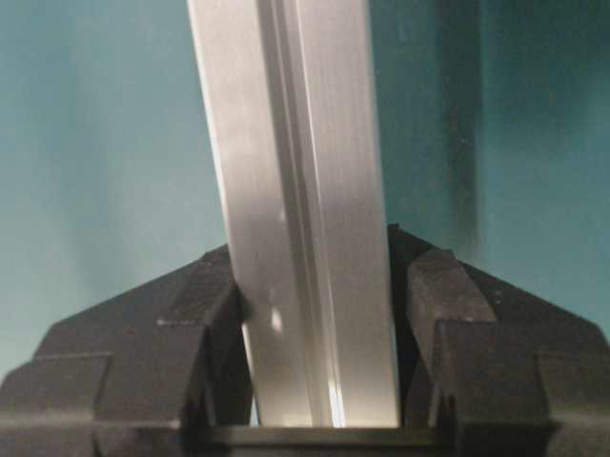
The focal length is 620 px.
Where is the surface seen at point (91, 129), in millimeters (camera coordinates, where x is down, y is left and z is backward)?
(-33, 64, -189)

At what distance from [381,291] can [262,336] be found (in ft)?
0.080

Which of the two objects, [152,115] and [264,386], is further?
[152,115]

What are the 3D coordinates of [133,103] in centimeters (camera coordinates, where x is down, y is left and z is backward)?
(-4.0, 5.0, -18.5)

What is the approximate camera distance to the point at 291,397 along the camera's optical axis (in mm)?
123

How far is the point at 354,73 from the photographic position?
0.104 metres

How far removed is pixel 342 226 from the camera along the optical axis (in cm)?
11.2

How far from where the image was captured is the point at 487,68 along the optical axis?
0.170m

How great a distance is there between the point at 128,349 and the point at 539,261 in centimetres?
14.4

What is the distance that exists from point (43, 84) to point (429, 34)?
0.372 ft

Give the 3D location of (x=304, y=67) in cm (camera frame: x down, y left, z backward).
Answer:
(-2.9, -0.1, -10.4)

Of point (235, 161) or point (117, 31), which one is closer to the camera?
point (235, 161)

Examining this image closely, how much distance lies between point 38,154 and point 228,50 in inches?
4.51

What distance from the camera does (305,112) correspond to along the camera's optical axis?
0.107 meters

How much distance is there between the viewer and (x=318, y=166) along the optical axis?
0.358ft

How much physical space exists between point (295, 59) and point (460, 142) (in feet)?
0.286

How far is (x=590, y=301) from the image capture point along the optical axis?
7.72 inches

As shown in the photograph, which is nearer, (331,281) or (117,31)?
(331,281)

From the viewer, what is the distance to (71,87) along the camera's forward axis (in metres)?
0.185

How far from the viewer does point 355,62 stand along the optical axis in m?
0.103

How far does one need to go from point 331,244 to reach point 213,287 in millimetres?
23
